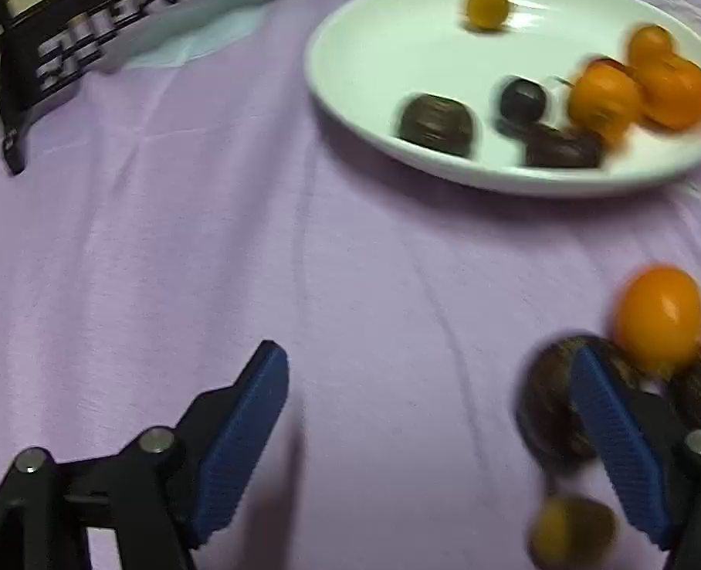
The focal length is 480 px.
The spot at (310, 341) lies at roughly 7.1 inches from the camera.
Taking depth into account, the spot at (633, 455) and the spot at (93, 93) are 16.6 inches apart.
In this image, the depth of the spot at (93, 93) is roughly 13.2 inches.
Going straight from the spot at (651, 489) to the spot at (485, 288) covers 4.9 inches.
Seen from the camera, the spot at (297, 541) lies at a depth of 5.5 inches.
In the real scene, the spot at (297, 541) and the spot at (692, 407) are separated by 5.3 inches, point to point.
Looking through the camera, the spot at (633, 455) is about 2.8 inches away.
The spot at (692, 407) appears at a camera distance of 4.8 inches.
